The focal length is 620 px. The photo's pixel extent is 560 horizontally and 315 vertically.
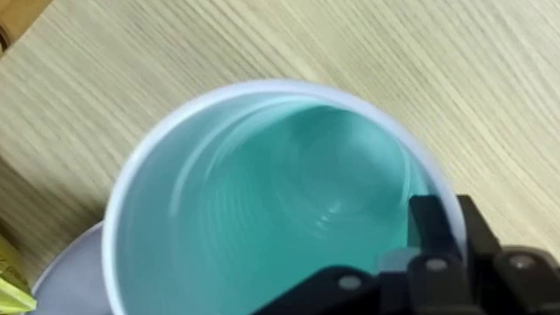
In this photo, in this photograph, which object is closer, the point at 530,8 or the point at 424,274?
the point at 424,274

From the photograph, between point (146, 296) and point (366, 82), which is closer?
point (146, 296)

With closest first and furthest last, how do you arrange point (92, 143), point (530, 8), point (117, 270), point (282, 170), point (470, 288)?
point (470, 288) → point (117, 270) → point (282, 170) → point (530, 8) → point (92, 143)

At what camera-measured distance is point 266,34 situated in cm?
32.3

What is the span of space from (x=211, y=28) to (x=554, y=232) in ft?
0.71

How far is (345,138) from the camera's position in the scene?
0.26 metres

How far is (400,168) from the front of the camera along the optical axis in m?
0.26

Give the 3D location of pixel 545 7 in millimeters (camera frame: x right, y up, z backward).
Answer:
(132, 75, -303)

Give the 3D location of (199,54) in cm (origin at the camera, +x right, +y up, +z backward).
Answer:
(-4.1, 5.4, -33.1)

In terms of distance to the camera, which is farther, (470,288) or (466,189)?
(466,189)

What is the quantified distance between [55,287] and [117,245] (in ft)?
0.75

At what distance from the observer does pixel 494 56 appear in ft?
1.03

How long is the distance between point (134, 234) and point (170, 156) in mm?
24

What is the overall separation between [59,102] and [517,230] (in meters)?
0.26

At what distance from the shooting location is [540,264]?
0.408ft

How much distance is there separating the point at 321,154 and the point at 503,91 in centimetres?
11.9

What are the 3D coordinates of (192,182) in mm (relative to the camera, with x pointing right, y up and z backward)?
(-27, -8, -201)

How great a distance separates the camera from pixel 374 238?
0.838 ft

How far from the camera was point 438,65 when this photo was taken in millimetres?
317

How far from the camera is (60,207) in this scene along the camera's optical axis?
1.198ft

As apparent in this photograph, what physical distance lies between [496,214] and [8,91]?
273mm

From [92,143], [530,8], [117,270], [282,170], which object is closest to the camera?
[117,270]

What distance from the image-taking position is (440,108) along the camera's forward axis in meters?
0.32
